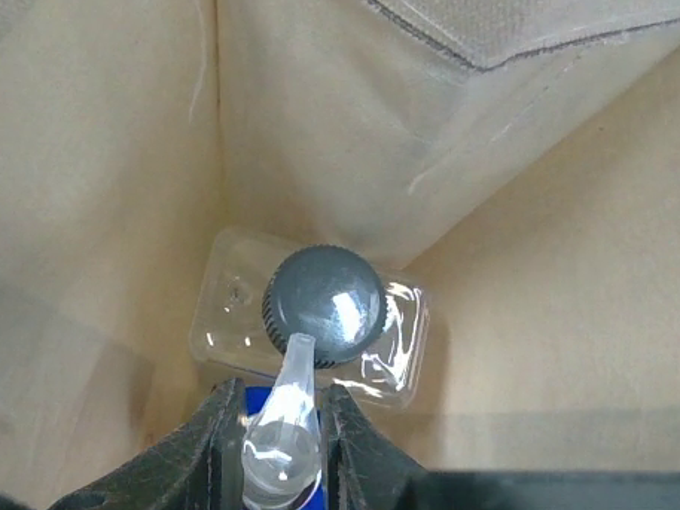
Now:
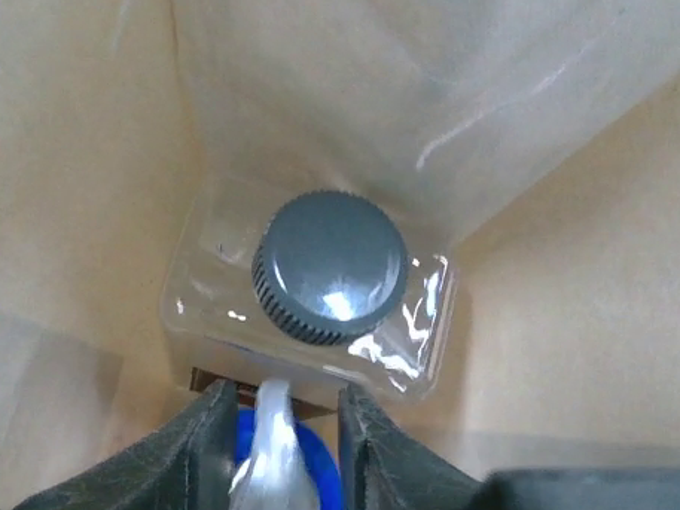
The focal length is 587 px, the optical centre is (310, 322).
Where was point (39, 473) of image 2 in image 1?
[91, 457]
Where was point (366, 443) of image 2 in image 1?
on the gripper
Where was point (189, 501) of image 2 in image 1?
on the gripper
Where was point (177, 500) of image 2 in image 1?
on the gripper
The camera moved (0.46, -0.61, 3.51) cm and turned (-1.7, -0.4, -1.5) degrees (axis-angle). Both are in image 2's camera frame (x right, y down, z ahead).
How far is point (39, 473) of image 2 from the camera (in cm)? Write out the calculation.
In image 1: (91, 457)
Lens distortion: small
With the camera's turn undone = (91, 457) rotated by (1.7, 0.4, 1.5) degrees = (94, 433)
Parallax in x = 94 - 39 = 55 px
Pixels from centre = 94 - 310 = -216 px
Depth = (focal length * move right - pixels from centre * move ahead) / parallax = (587 * 0.46 - (-216) * 3.51) / 55 = (270.02 - (-758.16)) / 55 = 1028.18 / 55 = 18.7 cm
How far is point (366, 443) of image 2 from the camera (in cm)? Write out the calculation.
In image 1: it moves with the camera, so can't triangulate
Estimated depth ≈ 10.1 cm
